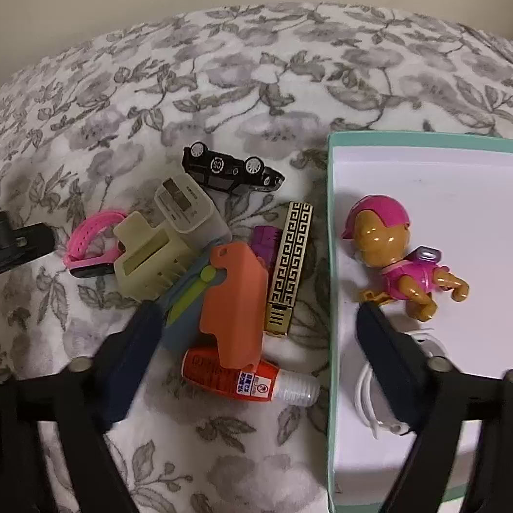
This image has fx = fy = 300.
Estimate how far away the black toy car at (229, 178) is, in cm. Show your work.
Real span: about 2.4 cm
Edge pixels: (226, 192), (235, 158)
Span in the image = sqrt((235 - 226)^2 + (192 - 158)^2) = 35 px
Distance = focal length * real span / span in the image = 300 * 2.4 / 35 = 20.6 cm
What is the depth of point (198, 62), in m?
0.308
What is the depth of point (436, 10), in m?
0.304
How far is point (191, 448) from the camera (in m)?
0.142
